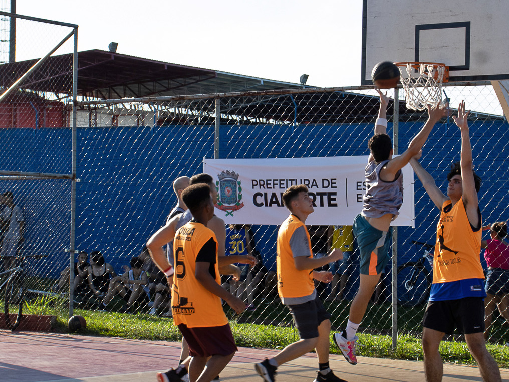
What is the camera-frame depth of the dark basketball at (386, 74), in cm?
736.7
